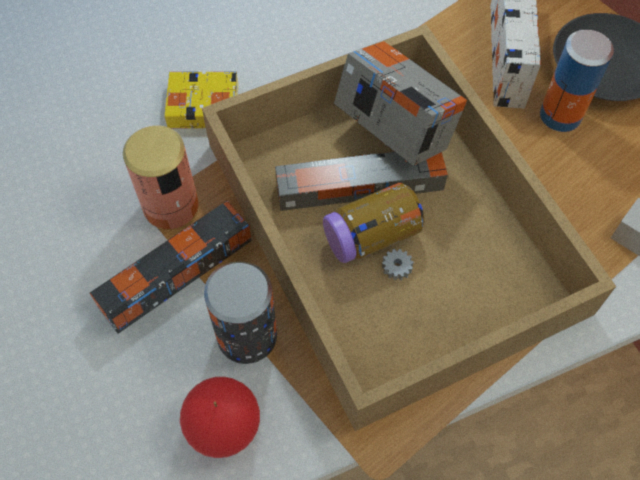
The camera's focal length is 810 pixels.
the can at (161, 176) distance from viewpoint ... 85.1 cm.
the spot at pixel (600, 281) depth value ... 83.8 cm.
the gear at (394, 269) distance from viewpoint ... 91.2 cm.
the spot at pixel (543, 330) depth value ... 84.9 cm.
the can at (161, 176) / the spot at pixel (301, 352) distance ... 24.1 cm.
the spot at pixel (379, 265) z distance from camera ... 92.7 cm.
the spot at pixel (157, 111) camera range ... 103.7 cm.
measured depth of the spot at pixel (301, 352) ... 88.0 cm.
